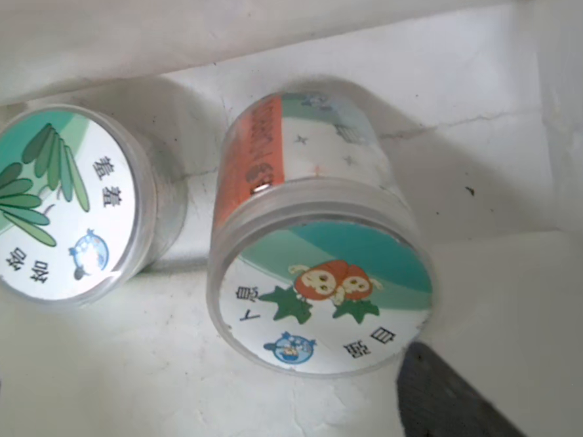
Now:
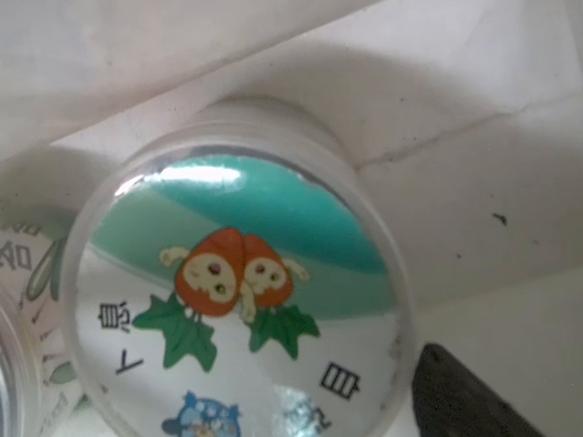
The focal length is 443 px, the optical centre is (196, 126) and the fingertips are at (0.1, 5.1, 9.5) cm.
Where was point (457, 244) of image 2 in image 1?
[439, 205]
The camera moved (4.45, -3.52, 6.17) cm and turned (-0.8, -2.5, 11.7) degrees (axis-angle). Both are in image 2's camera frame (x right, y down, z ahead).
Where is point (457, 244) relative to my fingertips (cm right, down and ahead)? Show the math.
Same point in image 1: (439, 205)
Lens distortion: small
Without the rotation = (439, 205) rotated by (0.8, 2.5, -11.7) degrees = (475, 147)
Parallax in y = 147 - 244 = -97 px
Pixels from centre = 147 - 126 = 21 px
Depth = (focal length * move down - pixels from centre * move ahead) / parallax = (443 * (-3.52) - 21 * 6.17) / (-97) = (-1559.36 - 129.57) / (-97) = -1688.93 / (-97) = 17.4 cm
Right of the camera ≈ 10.3 cm
Down from the camera ≈ 4.3 cm
Offset = (right, down, depth) - fingertips = (10.3, 4.3, 17.4) - (0.1, 5.1, 9.5) = (10.2, -0.8, 7.9) cm
Between the fingers? no
